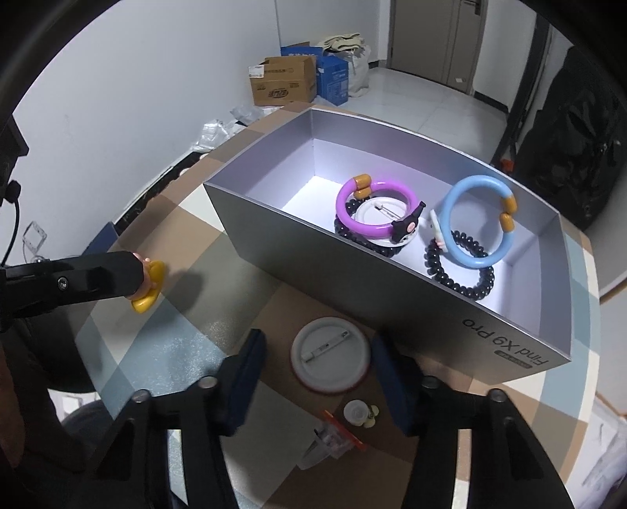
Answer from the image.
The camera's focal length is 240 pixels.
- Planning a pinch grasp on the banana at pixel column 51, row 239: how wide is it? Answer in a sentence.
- This photo doesn't show any banana.
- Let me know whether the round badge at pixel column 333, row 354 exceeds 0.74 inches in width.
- yes
